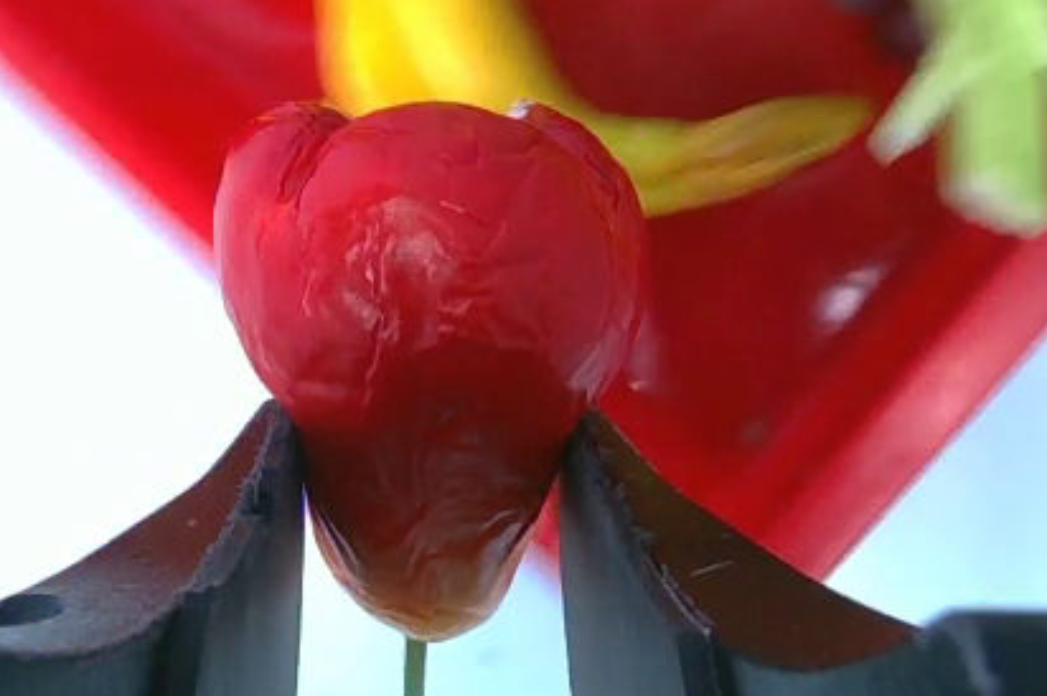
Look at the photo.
- Grasp planning: width of the wrinkled dark-red fruit?
- 44 mm
- Compute the depth of the wrinkled dark-red fruit in camera coordinates.
- 106 mm
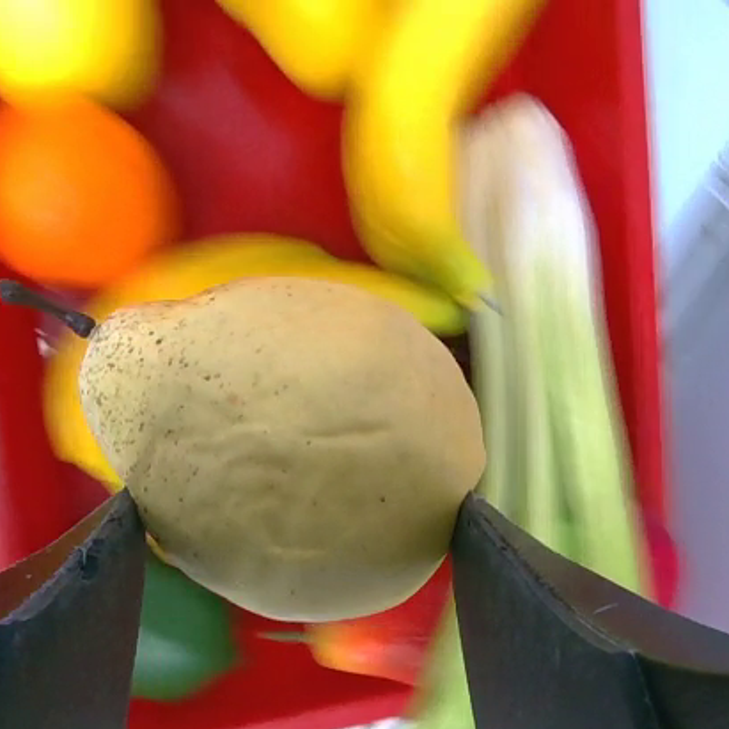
- Grasp planning: width of the tan-yellow pear?
- 69 mm
- Compute the depth of the tan-yellow pear in camera coordinates.
- 121 mm
